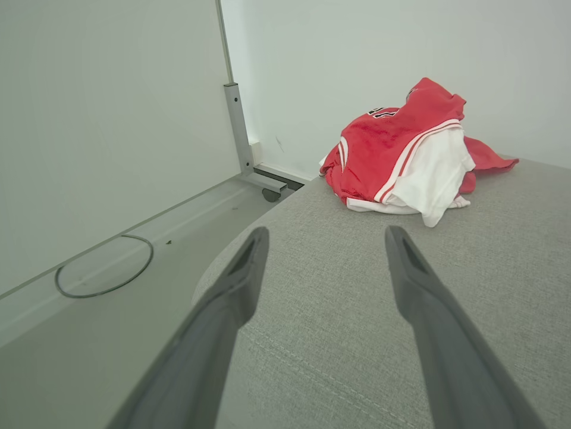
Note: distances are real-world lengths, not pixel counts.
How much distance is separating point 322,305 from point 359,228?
0.356ft

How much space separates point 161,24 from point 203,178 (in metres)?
0.419

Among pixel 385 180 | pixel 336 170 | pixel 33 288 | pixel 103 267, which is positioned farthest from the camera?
pixel 103 267

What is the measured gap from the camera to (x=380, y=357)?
0.713 feet

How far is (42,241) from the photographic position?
704mm

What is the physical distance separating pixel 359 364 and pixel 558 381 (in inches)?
5.69

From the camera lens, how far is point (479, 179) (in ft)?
1.226

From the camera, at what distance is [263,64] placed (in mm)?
942

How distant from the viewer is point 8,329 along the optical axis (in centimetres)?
68.6

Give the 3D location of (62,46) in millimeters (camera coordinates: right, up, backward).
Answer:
(-453, 341, -634)

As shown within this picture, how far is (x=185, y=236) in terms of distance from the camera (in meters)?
0.964

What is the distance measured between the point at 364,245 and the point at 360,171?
0.106 m

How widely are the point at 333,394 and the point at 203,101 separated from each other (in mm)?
879

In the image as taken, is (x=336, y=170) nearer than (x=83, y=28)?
Yes

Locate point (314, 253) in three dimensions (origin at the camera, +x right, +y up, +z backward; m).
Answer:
(0.033, -0.043, -0.314)

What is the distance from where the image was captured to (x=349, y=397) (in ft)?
0.669

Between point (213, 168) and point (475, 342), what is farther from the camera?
point (213, 168)

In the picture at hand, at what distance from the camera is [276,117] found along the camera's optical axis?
3.282ft

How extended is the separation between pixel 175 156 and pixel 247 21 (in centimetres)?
46.6

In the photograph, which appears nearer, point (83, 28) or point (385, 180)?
point (385, 180)

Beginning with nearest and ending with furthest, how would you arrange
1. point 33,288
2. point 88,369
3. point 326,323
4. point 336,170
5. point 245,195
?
point 326,323 → point 336,170 → point 88,369 → point 33,288 → point 245,195

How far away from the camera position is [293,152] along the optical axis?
1.018 m

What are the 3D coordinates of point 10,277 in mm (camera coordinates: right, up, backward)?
(-600, -139, -673)
